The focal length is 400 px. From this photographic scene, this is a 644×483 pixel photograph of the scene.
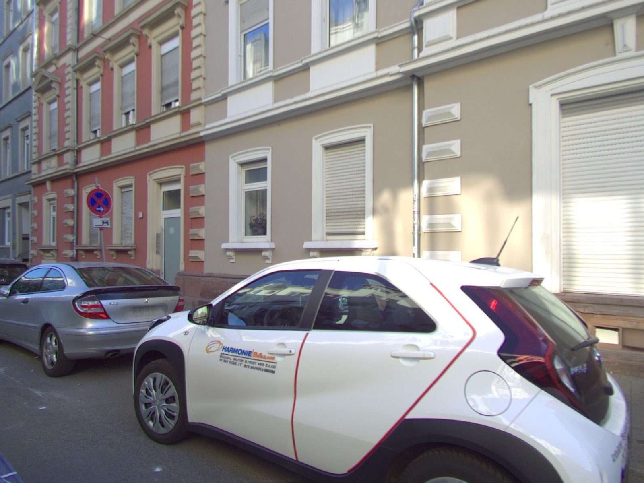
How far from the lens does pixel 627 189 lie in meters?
5.13

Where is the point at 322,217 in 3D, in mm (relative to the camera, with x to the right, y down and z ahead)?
(4, -445, 7772)

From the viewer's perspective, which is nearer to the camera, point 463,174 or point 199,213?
point 463,174

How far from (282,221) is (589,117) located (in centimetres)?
520

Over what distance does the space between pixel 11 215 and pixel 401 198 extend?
1956 cm

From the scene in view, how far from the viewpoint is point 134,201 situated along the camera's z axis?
1162cm

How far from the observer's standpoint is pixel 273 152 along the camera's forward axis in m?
8.41

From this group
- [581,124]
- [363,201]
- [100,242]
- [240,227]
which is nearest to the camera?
[581,124]

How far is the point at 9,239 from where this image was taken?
19.2 m

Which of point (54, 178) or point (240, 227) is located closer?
point (240, 227)

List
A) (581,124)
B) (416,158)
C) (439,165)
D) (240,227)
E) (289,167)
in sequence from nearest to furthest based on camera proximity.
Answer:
(581,124), (439,165), (416,158), (289,167), (240,227)

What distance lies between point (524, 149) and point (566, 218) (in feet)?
3.35

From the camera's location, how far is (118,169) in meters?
12.2

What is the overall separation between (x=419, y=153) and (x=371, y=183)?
3.18ft

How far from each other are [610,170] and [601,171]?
0.08 meters

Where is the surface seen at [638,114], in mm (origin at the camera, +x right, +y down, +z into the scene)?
(3769, -1470, 5057)

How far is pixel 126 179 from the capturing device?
468 inches

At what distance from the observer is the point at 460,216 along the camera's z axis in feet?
19.5

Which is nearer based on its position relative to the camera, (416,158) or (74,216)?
(416,158)

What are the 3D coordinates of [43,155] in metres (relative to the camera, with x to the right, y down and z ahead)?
(-11.17, -3.35, 15.39)

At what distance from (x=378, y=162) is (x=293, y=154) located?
1.94 metres

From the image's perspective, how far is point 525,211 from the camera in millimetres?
5508

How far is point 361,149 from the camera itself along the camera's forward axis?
739 centimetres
